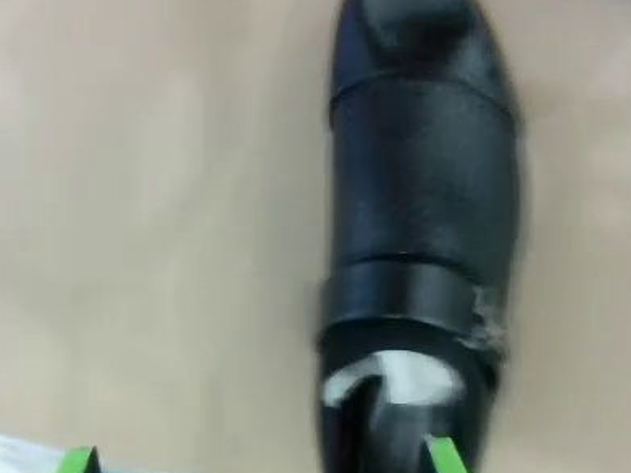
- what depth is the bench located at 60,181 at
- 13.0 inches
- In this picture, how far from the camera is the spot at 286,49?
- 11.2 inches
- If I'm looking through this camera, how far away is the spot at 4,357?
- 14.6 inches
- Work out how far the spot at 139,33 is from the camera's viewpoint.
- 11.8 inches
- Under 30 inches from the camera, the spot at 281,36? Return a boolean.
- true
